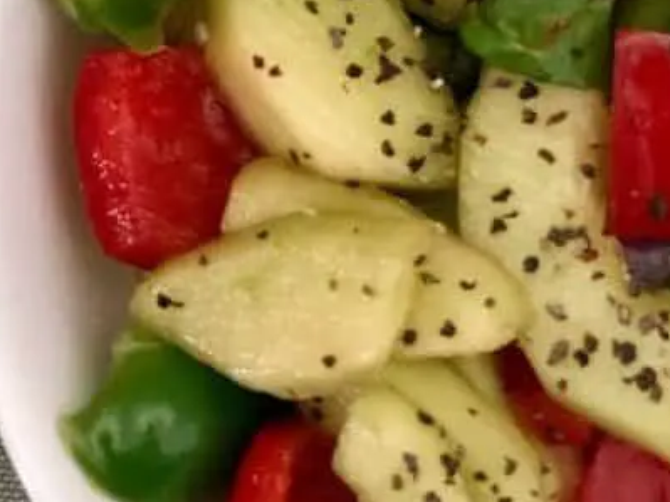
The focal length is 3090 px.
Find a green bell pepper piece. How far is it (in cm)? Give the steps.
Position in the image: (162, 425)
Opposite edges: (64, 440), (286, 408)
Size in pixels = √((286 - 64)² + (440 - 408)²) = 224 px
Actual size ≈ 2.6 cm
Distance = focal length · actual size / size in pixels = 3090 · 2.6 / 224 = 35.9 cm
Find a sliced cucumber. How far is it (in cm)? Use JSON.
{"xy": [576, 264], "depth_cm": 35.9}
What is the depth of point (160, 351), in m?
0.36
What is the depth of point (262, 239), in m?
0.35
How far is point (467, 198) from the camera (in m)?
0.36
